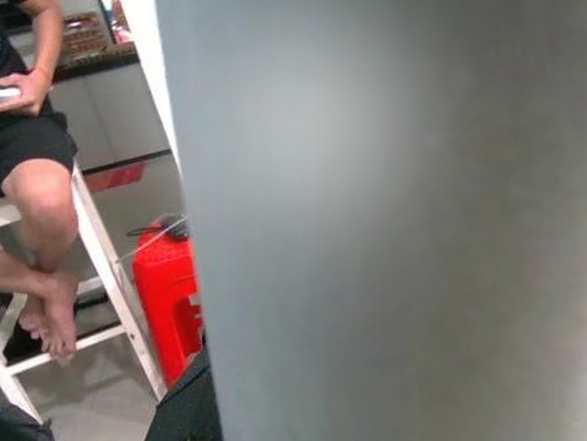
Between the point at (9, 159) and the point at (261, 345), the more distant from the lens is the point at (9, 159).
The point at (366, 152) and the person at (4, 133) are 52.0 inches apart.
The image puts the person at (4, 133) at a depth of 46.4 inches.
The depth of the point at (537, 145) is 1.5 inches.
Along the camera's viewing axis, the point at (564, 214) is 1.6 inches out.
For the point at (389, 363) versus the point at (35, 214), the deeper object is the point at (35, 214).
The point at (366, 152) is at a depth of 1.6 inches.
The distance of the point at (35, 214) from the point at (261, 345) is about 46.1 inches.
